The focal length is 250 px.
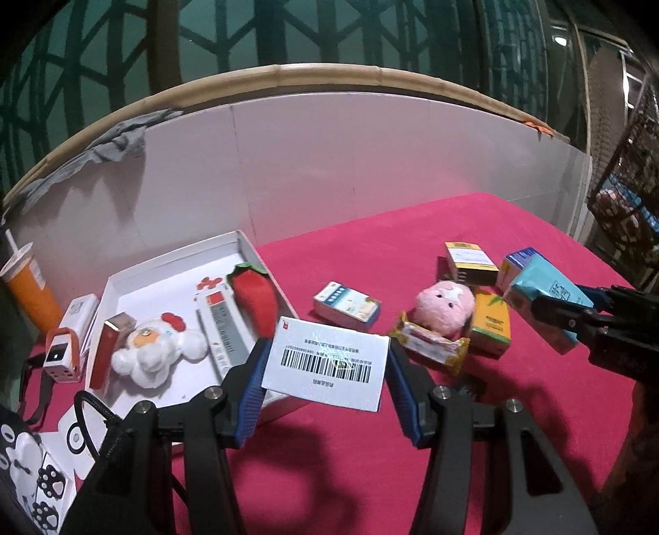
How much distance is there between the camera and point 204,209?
35.3cm

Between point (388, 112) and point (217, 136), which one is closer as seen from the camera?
point (217, 136)

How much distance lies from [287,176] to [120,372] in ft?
1.170

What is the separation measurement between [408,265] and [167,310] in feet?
1.144

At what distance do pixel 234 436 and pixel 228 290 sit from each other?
240mm

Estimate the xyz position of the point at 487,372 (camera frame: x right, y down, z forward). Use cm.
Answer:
(16.2, 9.8, 20.8)

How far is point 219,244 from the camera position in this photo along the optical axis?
1.260ft

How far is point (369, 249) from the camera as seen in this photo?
39.6 centimetres

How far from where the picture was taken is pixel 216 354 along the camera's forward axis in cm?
21.2

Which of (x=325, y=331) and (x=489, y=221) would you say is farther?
(x=489, y=221)

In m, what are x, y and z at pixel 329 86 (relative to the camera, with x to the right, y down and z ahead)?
(0.003, -0.335, 0.355)

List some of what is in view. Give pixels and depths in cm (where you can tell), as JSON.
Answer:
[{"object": "barcode", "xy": [328, 362], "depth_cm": 9.6}, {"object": "straw", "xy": [12, 240]}, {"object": "pink plush", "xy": [445, 307], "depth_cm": 23.6}, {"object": "white plush", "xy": [155, 350], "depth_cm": 18.3}, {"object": "strawberry plush", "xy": [253, 296], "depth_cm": 25.7}, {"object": "open white tray", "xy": [173, 264], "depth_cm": 35.4}]

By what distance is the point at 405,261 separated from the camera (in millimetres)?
365

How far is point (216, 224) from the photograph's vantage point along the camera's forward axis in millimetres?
375

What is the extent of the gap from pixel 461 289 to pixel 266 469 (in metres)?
0.259

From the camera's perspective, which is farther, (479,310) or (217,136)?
(217,136)

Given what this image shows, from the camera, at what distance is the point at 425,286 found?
1.044 feet

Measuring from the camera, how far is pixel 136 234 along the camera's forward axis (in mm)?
316
